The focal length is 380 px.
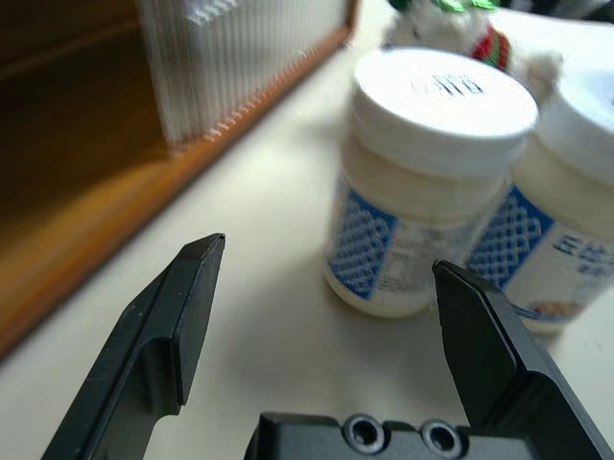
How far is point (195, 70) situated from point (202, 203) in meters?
0.070

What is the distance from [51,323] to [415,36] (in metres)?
0.240

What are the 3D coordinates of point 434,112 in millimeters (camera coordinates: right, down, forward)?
(37, -35, 110)

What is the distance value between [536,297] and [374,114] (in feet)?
0.334

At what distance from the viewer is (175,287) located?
0.257 feet

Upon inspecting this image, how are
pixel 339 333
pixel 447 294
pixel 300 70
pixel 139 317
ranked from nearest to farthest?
pixel 139 317 → pixel 447 294 → pixel 339 333 → pixel 300 70

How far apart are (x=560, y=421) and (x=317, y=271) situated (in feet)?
0.408

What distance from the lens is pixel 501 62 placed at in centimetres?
22.4

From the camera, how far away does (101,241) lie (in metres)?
0.175

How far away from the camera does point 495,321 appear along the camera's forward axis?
0.080 m

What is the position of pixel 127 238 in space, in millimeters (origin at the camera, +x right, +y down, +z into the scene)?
(-91, 3, 191)

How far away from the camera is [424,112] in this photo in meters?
0.109

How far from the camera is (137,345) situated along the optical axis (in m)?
0.066

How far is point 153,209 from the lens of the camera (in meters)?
0.198

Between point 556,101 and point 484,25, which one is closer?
point 556,101

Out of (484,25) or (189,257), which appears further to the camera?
(484,25)

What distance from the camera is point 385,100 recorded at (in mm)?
113

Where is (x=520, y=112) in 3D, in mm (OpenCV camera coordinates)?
(64, -36, 112)

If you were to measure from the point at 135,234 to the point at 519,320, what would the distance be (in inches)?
7.11

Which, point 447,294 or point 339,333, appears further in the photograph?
point 339,333

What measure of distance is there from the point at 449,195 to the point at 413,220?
1.4 cm

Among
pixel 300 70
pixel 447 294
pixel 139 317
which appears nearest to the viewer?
pixel 139 317

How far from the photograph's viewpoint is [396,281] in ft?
0.477
